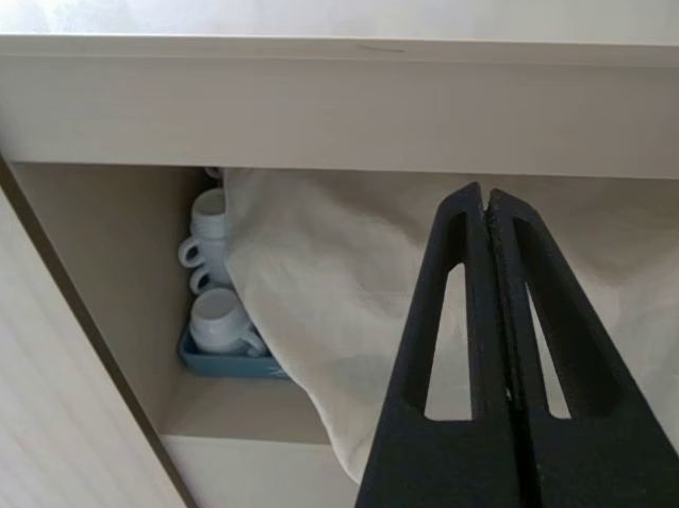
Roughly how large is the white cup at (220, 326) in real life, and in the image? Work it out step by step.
Real size ≈ 8.4 cm
Opposite edges: (201, 293), (236, 354)
Size in pixels = √((236 - 201)² + (354 - 293)²) = 70 px
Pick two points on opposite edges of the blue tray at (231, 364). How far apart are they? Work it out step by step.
Real size ≈ 11.6 cm
Opposite edges: (179, 346), (270, 378)
Size in pixels = √((270 - 179)² + (378 - 346)²) = 96 px
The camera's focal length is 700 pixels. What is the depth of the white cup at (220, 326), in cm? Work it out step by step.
Distance = focal length × real size / size in pixels = 700 × 8.4 / 70 = 84.0 cm
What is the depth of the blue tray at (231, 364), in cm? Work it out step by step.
Distance = focal length × real size / size in pixels = 700 × 11.6 / 96 = 84.6 cm
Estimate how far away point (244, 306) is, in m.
0.815
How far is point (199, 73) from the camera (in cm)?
46.0
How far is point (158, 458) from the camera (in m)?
0.805
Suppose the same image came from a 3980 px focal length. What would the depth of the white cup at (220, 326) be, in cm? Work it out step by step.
Distance = focal length × real size / size in pixels = 3980 × 8.4 / 70 = 477.6 cm
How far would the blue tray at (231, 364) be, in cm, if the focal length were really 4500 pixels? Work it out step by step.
Distance = focal length × real size / size in pixels = 4500 × 11.6 / 96 = 543.8 cm
